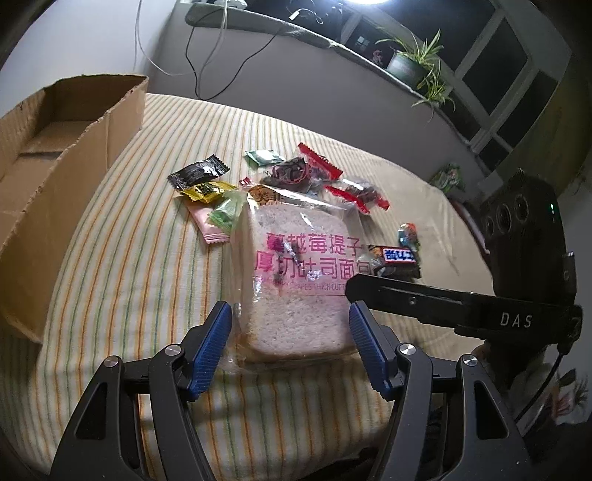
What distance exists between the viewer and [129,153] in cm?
16.8

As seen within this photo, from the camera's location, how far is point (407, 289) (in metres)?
0.107

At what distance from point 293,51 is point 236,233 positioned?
62.5 cm

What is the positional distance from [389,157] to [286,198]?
0.822 metres

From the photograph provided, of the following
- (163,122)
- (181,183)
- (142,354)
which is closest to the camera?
(142,354)

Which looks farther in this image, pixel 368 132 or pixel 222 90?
pixel 368 132

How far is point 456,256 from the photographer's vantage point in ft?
1.057

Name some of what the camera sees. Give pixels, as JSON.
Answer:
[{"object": "plant", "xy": [411, 63]}, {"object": "empty cardboard box", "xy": [56, 155]}]

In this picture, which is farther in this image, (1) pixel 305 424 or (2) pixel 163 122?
(2) pixel 163 122

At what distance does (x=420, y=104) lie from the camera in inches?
23.92

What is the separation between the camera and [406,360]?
0.218 feet

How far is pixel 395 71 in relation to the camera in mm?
572

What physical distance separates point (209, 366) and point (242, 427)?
2.03 inches

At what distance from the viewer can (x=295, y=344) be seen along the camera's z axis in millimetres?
107

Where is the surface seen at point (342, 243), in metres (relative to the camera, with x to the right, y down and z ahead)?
(0.033, -0.002, 0.148)

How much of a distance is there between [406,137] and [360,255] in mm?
819

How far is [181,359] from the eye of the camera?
0.222 ft

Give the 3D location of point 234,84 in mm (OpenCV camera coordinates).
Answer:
(-165, -469, 528)
